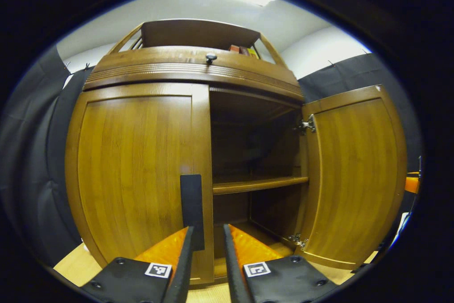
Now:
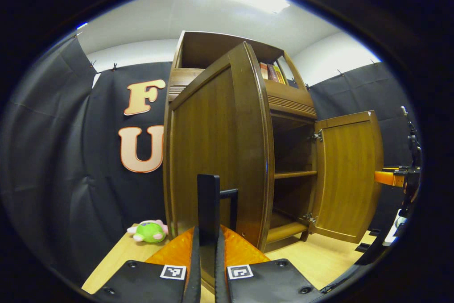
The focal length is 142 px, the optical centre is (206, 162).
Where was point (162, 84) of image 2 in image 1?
hidden
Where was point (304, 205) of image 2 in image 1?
[290, 224]
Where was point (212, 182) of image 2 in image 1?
moved
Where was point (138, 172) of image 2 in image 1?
hidden
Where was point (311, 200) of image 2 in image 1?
[299, 218]
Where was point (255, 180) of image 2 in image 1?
moved
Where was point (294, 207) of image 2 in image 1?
[276, 224]
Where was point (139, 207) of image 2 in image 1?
hidden
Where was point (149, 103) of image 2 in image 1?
hidden
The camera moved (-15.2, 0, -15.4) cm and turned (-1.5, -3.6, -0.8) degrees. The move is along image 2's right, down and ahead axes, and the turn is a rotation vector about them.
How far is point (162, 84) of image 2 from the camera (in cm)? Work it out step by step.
In image 1: hidden, so can't triangulate
Depth: about 84.4 cm
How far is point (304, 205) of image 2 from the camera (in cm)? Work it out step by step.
In image 1: (290, 224)
Lens distortion: too large to triangulate
Depth: about 51.6 cm
